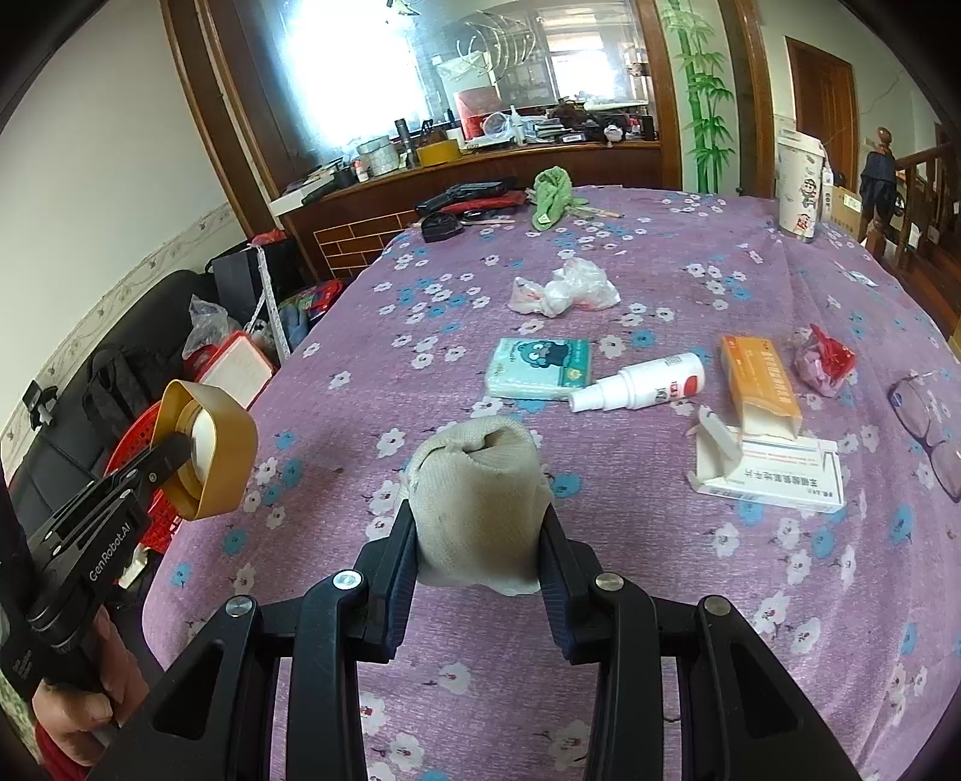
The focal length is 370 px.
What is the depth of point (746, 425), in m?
0.181
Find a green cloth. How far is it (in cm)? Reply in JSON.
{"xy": [553, 196], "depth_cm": 49.6}
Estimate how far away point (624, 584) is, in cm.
7.4
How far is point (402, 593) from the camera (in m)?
0.082
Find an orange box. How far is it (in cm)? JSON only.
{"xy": [760, 378], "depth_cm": 18.9}
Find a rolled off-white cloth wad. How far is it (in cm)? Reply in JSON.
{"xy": [480, 498], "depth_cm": 9.7}
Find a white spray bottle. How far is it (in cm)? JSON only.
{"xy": [642, 381], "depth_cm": 22.3}
